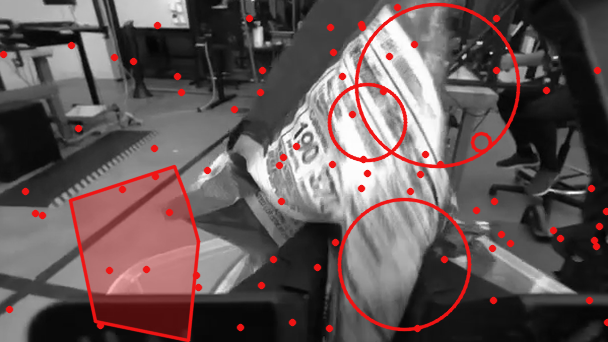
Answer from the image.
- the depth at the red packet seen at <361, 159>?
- 3.2 in
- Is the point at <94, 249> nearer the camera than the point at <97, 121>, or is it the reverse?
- the point at <94, 249>
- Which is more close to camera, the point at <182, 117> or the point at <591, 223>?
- the point at <591, 223>
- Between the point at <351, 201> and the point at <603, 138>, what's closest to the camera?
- the point at <351, 201>
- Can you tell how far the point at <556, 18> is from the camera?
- 13.1 in
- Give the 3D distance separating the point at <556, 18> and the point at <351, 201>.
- 15.6 in
